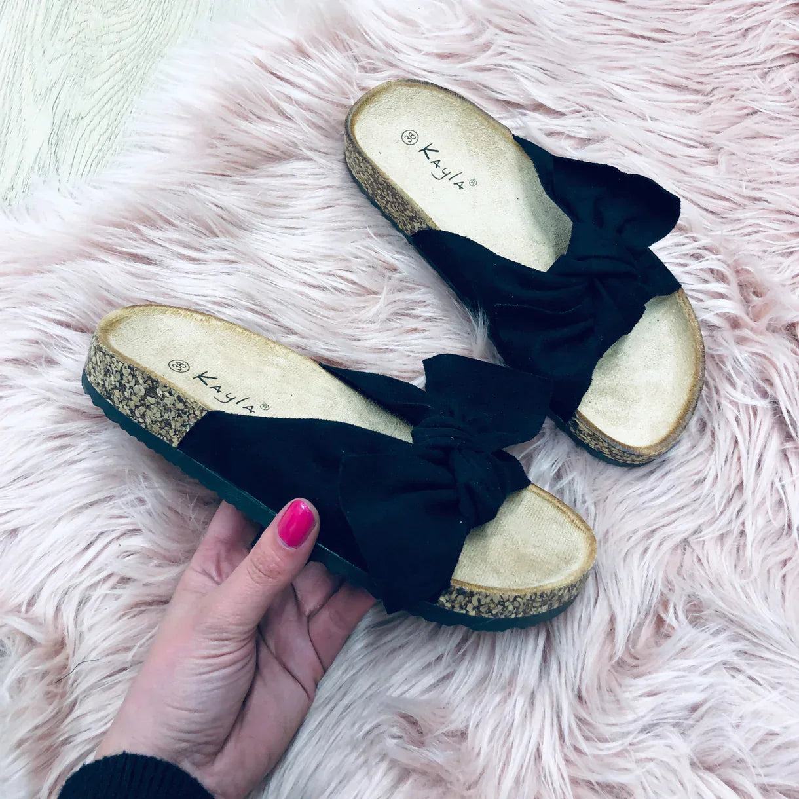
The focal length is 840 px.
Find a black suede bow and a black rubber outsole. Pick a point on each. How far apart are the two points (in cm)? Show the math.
Black suede bow: at (390, 473), depth ≈ 34.3 cm
Black rubber outsole: at (320, 551), depth ≈ 35.1 cm
Offset in the image plane ≈ 4.4 cm
Depth offset = 35.1 - 34.3 = 0.8 cm
Straight-line distance = sqrt(offset in the image plane^2 + depth offset^2) = sqrt(4.4^2 + 0.8^2) = 4.5 cm
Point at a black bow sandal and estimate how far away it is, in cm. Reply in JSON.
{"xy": [355, 461], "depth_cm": 34.2}
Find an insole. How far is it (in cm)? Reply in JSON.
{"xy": [318, 393], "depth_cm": 38.3}
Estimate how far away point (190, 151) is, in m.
0.413
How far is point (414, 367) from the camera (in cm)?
39.9
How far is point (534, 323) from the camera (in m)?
0.383
